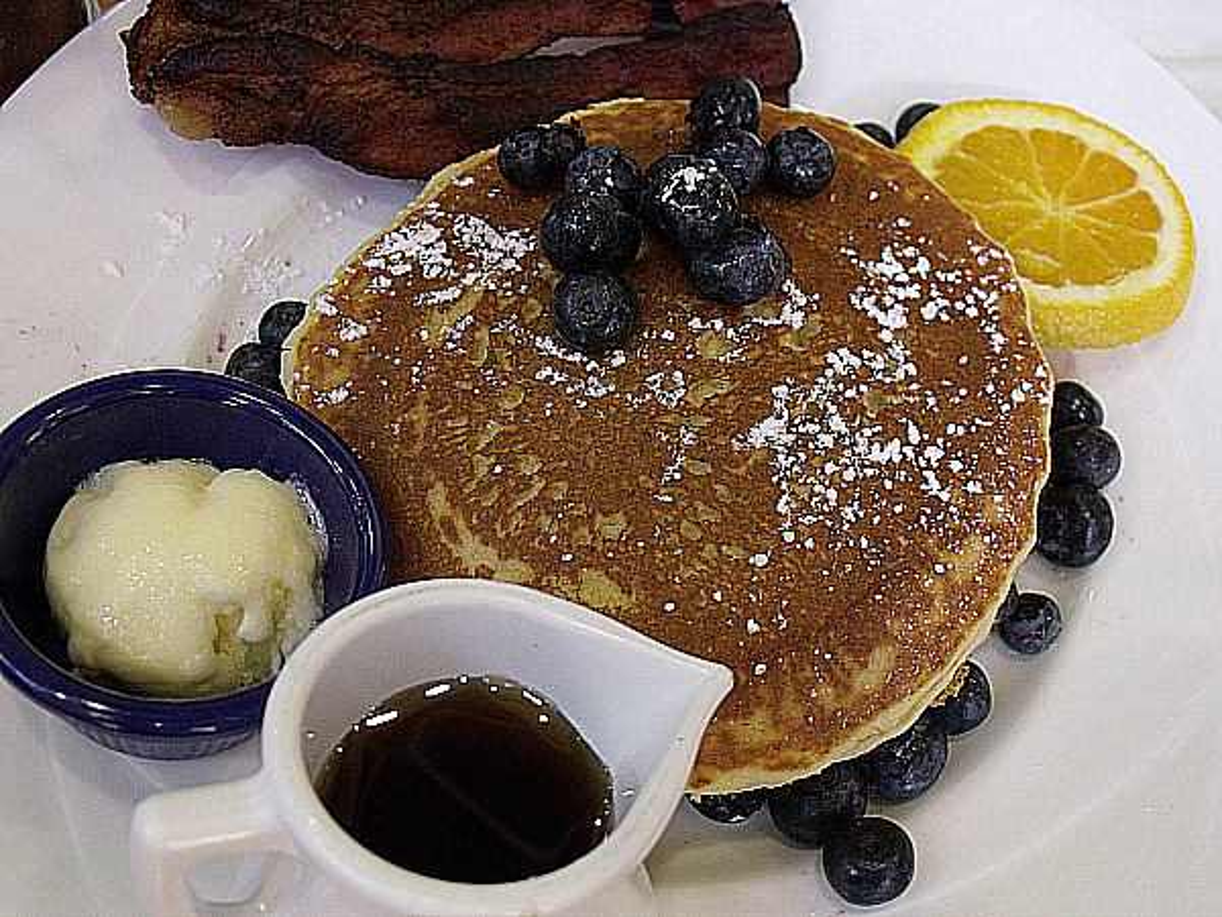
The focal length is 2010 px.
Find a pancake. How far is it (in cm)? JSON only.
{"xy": [711, 437], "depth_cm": 35.5}
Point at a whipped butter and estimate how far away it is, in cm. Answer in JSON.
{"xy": [184, 575], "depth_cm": 32.3}
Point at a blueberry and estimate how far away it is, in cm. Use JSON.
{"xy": [589, 233], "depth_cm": 35.9}
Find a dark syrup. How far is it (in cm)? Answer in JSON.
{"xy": [469, 783], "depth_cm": 29.1}
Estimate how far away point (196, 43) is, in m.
0.40
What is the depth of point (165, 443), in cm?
34.3
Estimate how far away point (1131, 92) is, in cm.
43.9
